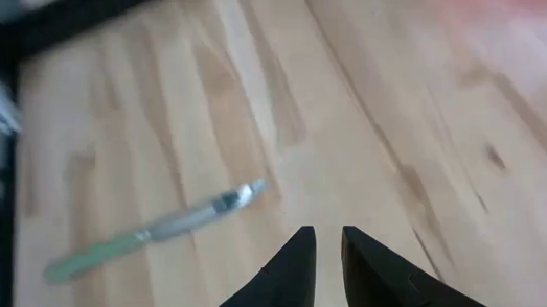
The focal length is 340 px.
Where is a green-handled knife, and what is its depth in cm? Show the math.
Position in the image: (189, 219)
Opposite edges: (45, 276), (264, 189)
Span in pixels = sqrt((264 - 45)^2 + (276 - 189)^2) = 236 px
True span ≈ 22.5 cm
Depth = focal length * true span / span in pixels = 340 * 22.5 / 236 = 32.4 cm
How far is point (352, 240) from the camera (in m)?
0.095
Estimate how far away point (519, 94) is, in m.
0.286
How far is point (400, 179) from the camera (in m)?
0.282
